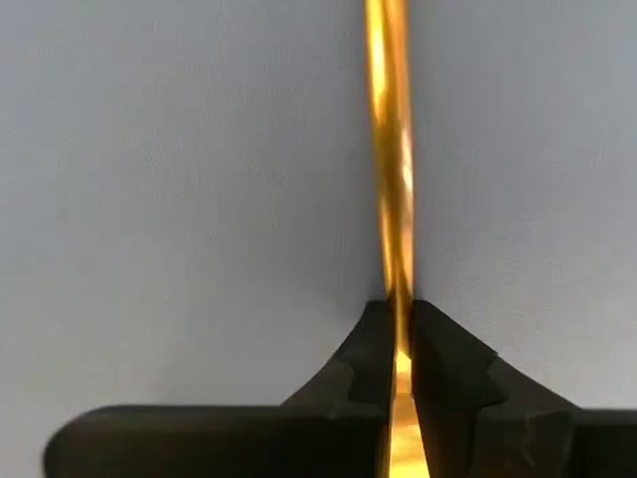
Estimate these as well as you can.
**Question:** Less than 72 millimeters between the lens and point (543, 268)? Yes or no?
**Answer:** no

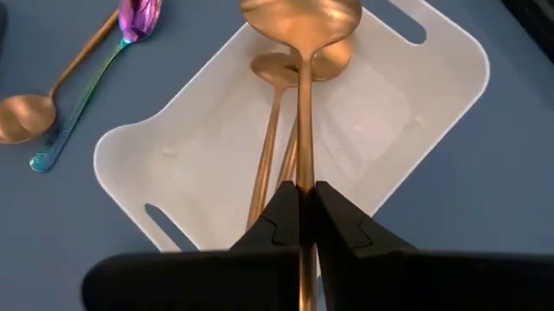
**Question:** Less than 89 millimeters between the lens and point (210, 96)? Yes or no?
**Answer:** no

